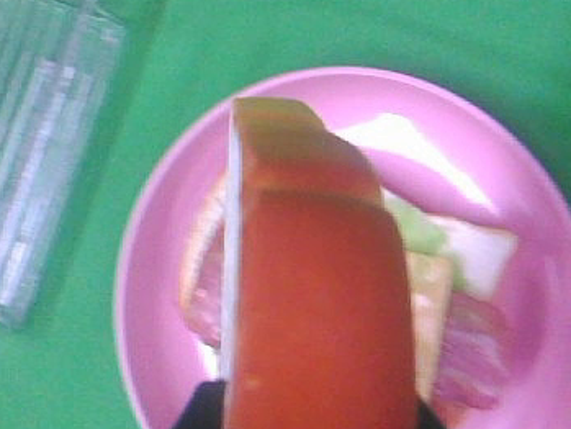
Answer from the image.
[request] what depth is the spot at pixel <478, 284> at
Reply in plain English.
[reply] 329 millimeters from the camera.
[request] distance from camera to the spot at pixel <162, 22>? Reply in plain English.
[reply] The depth is 414 millimeters.
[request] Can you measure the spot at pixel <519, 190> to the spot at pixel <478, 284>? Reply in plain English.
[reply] roughly 42 millimeters
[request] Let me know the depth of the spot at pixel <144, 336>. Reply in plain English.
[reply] The spot at pixel <144, 336> sits about 376 millimeters away.
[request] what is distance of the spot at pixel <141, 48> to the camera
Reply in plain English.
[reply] I'd estimate 417 millimeters.
